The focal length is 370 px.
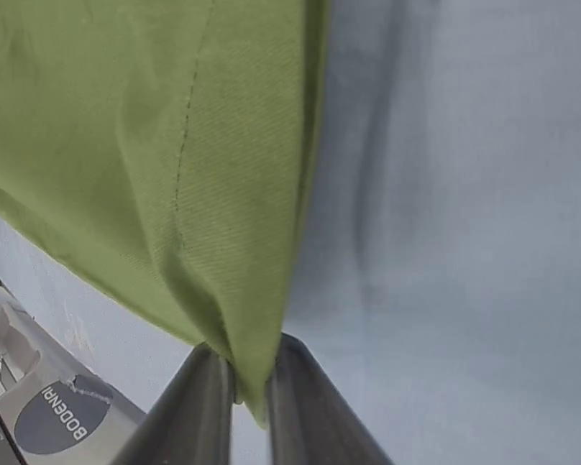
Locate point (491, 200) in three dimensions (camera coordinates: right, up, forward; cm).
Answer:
(3.9, 0.5, 6.8)

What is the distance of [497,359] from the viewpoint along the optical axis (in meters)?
0.08

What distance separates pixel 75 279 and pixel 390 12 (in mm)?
217

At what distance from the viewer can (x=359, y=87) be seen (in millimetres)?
76

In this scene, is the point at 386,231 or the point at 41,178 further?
the point at 41,178

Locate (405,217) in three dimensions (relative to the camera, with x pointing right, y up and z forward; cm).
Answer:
(2.5, 0.3, 8.0)

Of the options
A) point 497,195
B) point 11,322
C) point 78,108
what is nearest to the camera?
point 497,195

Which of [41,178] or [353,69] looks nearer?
[353,69]

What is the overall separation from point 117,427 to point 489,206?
9.65 inches

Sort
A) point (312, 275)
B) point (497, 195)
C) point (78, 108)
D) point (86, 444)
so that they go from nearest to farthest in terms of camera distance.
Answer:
1. point (497, 195)
2. point (312, 275)
3. point (78, 108)
4. point (86, 444)

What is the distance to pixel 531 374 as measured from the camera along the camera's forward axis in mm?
73

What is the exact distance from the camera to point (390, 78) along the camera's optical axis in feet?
0.23

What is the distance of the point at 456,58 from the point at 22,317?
1.592ft

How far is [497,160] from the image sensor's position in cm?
6.5

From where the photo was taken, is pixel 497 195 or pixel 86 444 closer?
pixel 497 195

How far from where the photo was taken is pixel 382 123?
7.6 centimetres

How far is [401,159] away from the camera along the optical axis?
0.08 metres

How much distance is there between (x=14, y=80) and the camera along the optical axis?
6.56 inches

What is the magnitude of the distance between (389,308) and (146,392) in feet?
0.49

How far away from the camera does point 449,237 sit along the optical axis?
7.5cm

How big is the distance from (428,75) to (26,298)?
368 millimetres

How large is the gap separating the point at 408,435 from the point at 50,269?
0.24 m

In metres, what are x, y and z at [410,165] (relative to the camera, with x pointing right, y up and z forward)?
(0.025, 0.013, 0.075)
